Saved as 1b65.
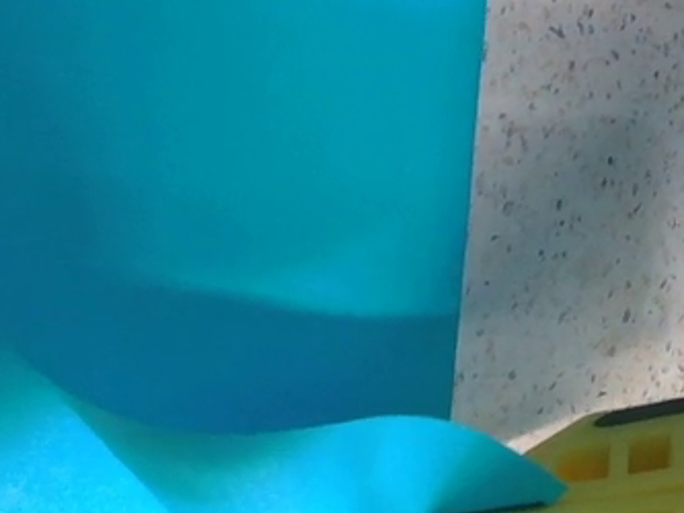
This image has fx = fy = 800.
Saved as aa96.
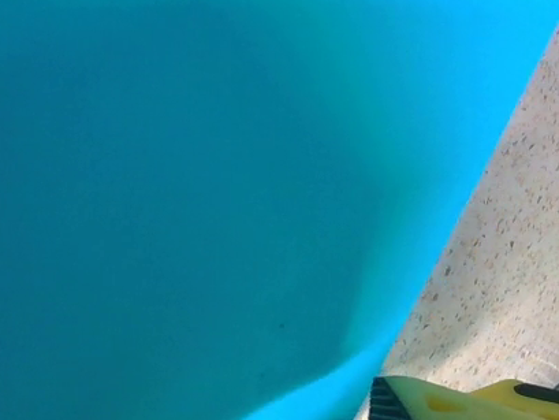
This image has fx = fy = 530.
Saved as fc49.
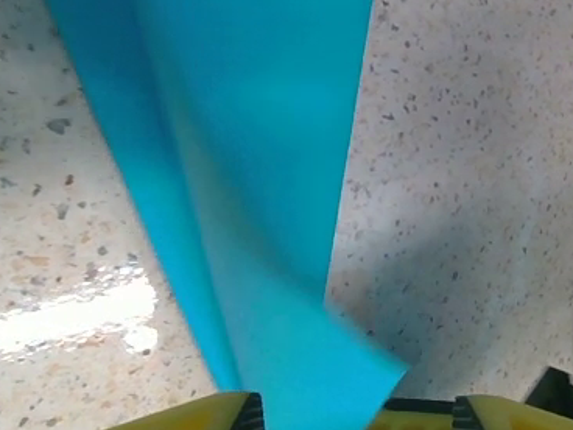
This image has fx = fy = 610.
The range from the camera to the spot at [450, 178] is 216 millimeters.
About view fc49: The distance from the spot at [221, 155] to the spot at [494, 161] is 126 millimeters.
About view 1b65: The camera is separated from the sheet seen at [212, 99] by 121 millimeters.
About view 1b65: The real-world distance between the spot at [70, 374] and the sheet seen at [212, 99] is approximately 46 millimeters.
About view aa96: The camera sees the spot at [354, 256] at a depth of 155 millimeters.
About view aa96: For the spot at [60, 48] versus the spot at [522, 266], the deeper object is the spot at [522, 266].
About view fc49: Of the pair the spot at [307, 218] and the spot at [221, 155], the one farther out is the spot at [307, 218].
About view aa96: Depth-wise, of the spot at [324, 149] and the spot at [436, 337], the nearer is the spot at [324, 149].
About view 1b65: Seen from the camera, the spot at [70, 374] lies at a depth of 115 millimeters.
